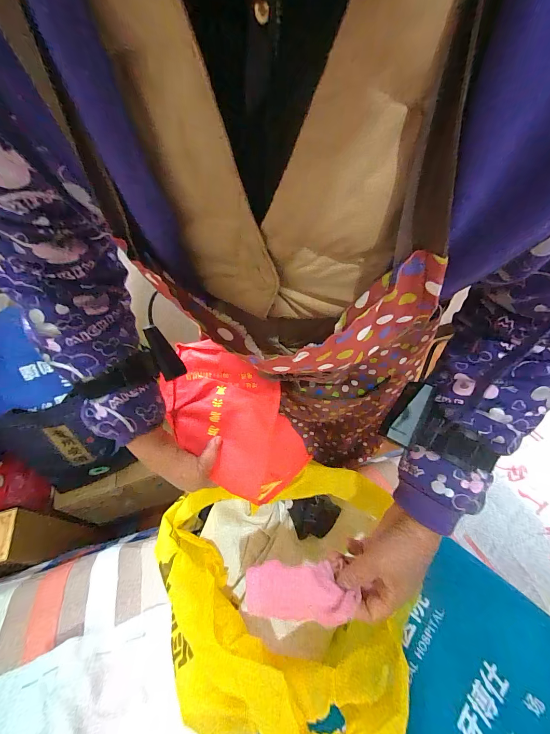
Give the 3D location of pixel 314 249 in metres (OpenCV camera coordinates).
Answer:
(0.020, -0.059, 0.152)

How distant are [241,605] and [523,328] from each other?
43.7cm

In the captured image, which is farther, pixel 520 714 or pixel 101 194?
pixel 520 714

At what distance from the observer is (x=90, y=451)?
679 millimetres

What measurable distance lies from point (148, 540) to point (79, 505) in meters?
0.33

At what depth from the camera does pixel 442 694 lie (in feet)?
1.07

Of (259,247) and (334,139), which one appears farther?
(259,247)

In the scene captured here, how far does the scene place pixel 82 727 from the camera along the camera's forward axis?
1.298 feet

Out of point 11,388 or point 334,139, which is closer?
point 334,139

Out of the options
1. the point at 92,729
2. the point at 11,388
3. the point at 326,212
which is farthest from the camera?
the point at 11,388

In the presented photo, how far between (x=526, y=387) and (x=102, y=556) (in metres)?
0.71

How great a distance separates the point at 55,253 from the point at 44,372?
46.9 centimetres

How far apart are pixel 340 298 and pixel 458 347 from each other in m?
0.18

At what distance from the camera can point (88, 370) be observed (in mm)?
301

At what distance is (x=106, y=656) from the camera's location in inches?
17.80

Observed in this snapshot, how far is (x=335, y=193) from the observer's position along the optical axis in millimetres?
122

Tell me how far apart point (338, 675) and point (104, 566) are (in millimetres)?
466

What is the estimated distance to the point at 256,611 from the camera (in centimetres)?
30.9

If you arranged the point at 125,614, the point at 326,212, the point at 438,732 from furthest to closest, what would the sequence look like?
1. the point at 125,614
2. the point at 438,732
3. the point at 326,212

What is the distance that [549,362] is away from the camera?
0.793ft

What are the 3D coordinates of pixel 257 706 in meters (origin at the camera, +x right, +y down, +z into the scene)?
(-0.016, 0.317, 0.282)

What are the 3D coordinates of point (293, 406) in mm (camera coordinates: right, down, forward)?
(32, 68, 516)

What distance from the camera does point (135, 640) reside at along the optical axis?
47.0 centimetres
